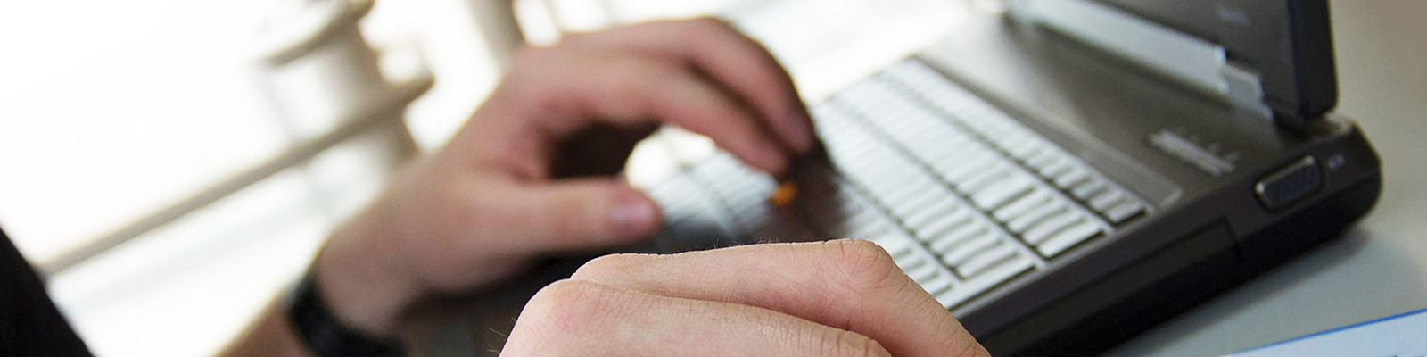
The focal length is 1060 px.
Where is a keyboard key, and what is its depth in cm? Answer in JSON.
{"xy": [985, 282], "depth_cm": 29.7}
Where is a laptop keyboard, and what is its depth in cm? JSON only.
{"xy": [911, 189], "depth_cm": 37.1}
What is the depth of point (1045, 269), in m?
0.291
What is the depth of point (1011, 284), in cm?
29.2
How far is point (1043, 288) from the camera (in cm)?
28.8
